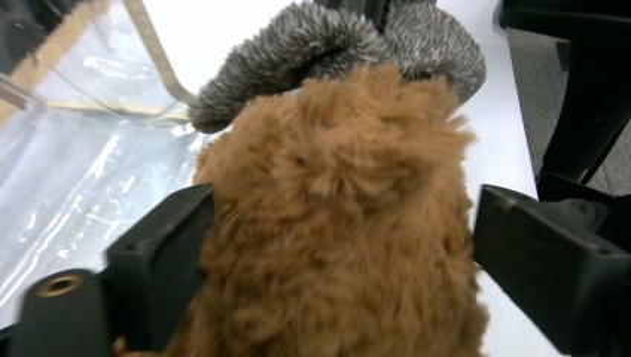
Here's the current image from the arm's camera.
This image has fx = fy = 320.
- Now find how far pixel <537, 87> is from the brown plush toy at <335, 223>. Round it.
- 133 cm
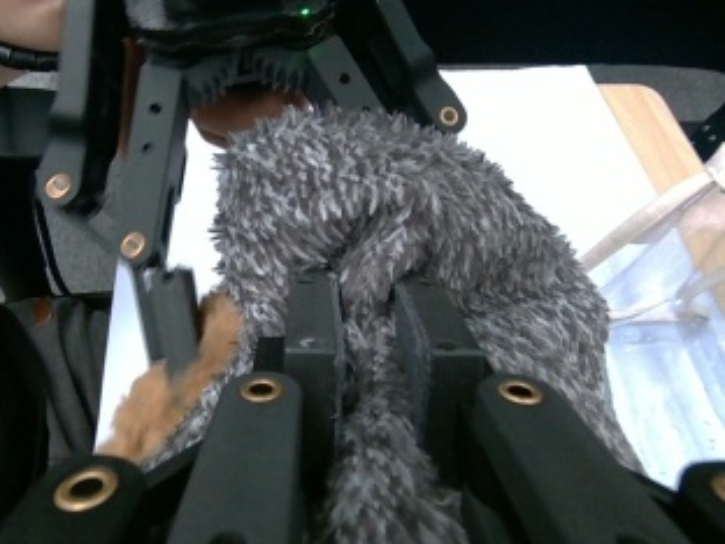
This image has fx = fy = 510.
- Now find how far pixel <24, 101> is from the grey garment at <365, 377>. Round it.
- 48 cm
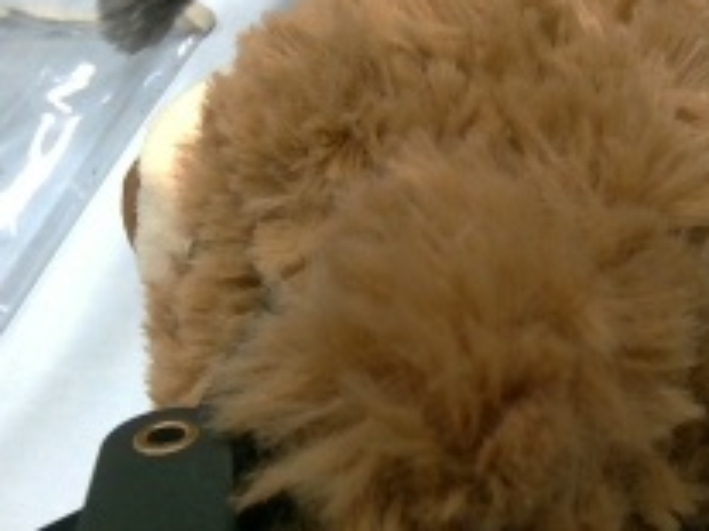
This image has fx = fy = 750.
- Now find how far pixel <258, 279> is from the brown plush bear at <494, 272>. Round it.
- 3 cm
